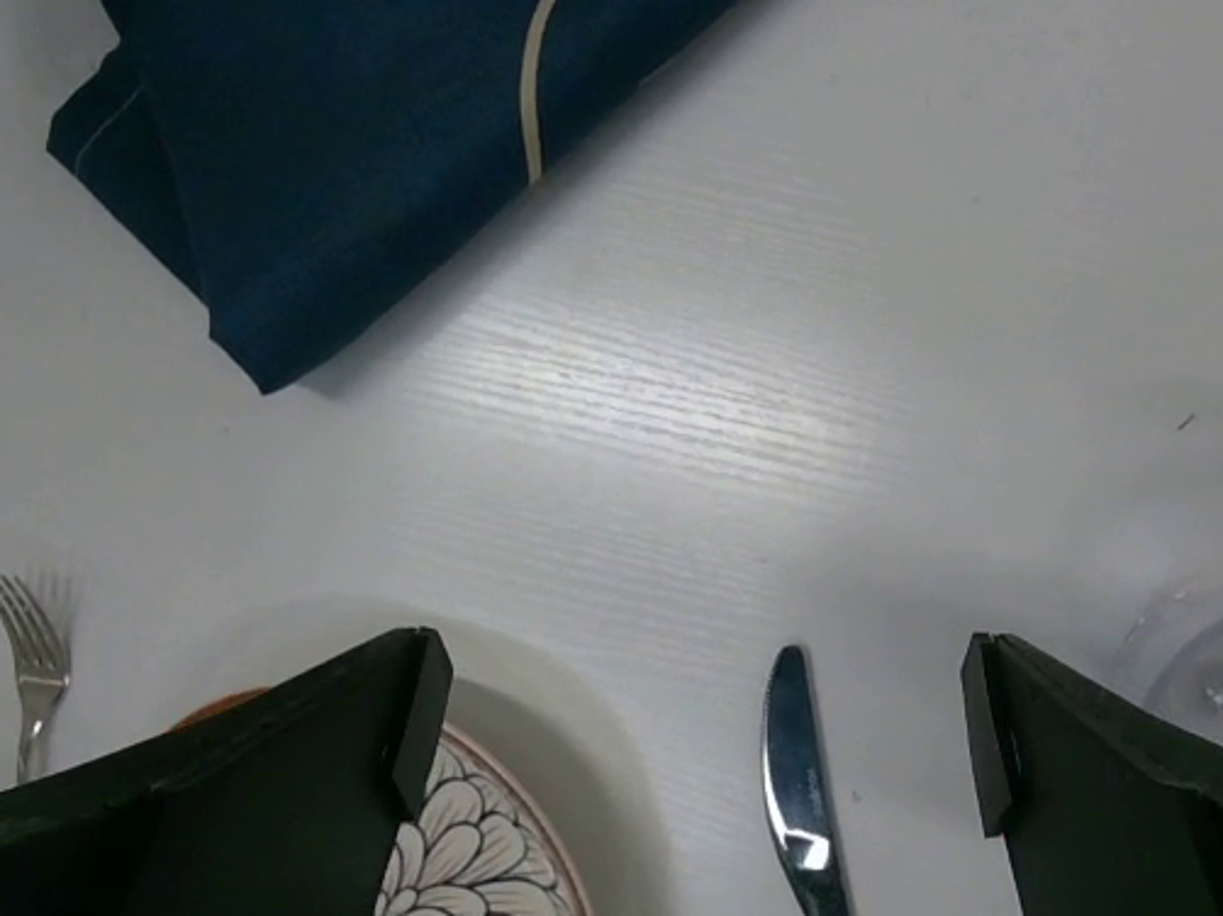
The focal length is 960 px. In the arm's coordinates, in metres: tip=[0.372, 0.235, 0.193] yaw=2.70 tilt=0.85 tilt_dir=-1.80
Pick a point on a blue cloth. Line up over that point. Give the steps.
Blue cloth: pixel (303, 125)
Spot straight below the gripper: (845, 567)
Gap right in the image ≈ -0.177 m
Gap up in the image ≈ 0.147 m
Image right, in the arm's axes = (cos(yaw), sin(yaw)) = (cos(2.70), sin(2.70)) = (-0.904, 0.427)
Image up, in the arm's axes = (-sin(yaw), cos(yaw)) = (-0.427, -0.904)
Move = gap right * image right + gap up * image up = -0.177 * (-0.904, 0.427) + 0.147 * (-0.427, -0.904) = (0.097, -0.208) m
Goal = tip + move = (0.372, 0.235) + (0.097, -0.208) = (0.469, 0.027) m
Distance to move = sqrt(0.097^2 + (-0.208)^2) = 0.230 m
Lined up to begin with (within 0.02 m)? 0.230 >= 0.02, so no
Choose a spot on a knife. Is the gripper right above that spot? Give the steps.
Knife: pixel (800, 812)
Spot straight below the gripper: (845, 567)
Gap right in the image ≈ -0.015 m
Gap up in the image ≈ -0.085 m
Image right, in the arm's axes = (cos(yaw), sin(yaw)) = (cos(2.70), sin(2.70)) = (-0.904, 0.427)
Image up, in the arm's axes = (-sin(yaw), cos(yaw)) = (-0.427, -0.904)
Move = gap right * image right + gap up * image up = -0.015 * (-0.904, 0.427) + (-0.085) * (-0.427, -0.904) = (0.050, 0.070) m
Goal = tip + move = (0.372, 0.235) + (0.050, 0.070) = (0.422, 0.305) m
Distance to move = sqrt(0.050^2 + 0.070^2) = 0.086 m
Lined up (within 0.02 m)? 0.086 >= 0.02, so no
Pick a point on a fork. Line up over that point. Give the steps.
Fork: pixel (42, 654)
Spot straight below the gripper: (845, 567)
Gap right in the image ≈ -0.331 m
Gap up in the image ≈ -0.042 m
Image right, in the arm's axes = (cos(yaw), sin(yaw)) = (cos(2.70), sin(2.70)) = (-0.904, 0.427)
Image up, in the arm's axes = (-sin(yaw), cos(yaw)) = (-0.427, -0.904)
Move = gap right * image right + gap up * image up = -0.331 * (-0.904, 0.427) + (-0.042) * (-0.427, -0.904) = (0.317, -0.103) m
Goal = tip + move = (0.372, 0.235) + (0.317, -0.103) = (0.689, 0.132) m
Distance to move = sqrt(0.317^2 + (-0.103)^2) = 0.333 m
Lined up to begin with (within 0.02 m)? 0.333 >= 0.02, so no
